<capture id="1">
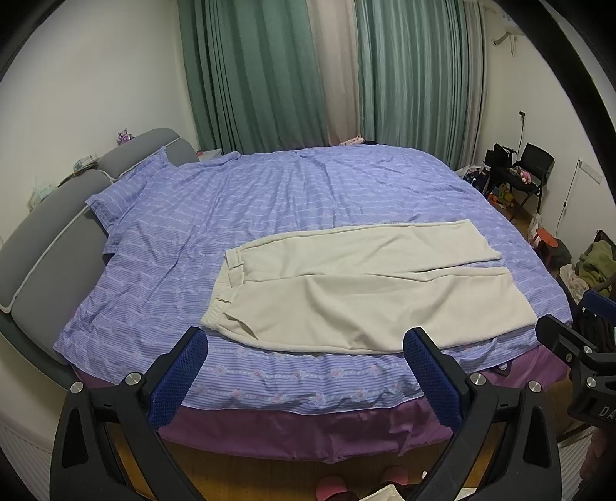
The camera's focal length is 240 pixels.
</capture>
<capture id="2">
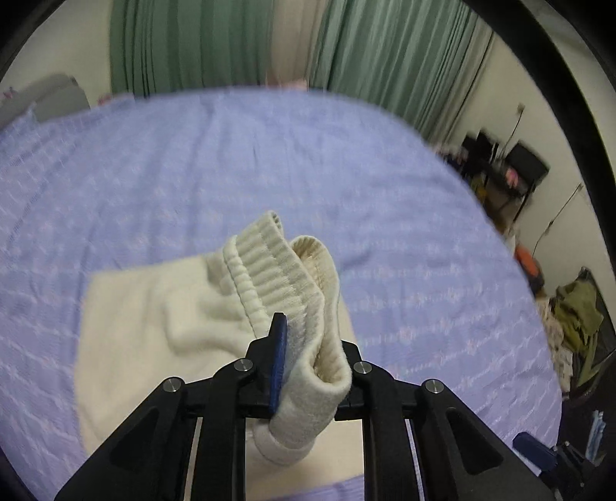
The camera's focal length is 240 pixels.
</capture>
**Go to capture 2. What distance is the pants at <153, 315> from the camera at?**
Around 21.4 centimeters.

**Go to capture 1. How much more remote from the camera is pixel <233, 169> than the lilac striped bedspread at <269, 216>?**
Around 49.2 centimeters.

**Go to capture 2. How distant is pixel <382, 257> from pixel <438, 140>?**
Around 240.0 centimeters.

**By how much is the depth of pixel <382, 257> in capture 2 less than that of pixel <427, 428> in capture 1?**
7.4 centimeters.

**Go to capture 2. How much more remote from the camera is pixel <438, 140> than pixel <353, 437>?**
Around 176.2 centimeters.

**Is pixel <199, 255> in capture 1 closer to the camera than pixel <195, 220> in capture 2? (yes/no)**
No.

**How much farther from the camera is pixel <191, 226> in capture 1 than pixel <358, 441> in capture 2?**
66.0 centimeters.

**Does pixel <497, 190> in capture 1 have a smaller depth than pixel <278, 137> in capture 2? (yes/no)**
No.

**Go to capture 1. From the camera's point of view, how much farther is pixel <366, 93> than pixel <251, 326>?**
Around 133.5 centimeters.

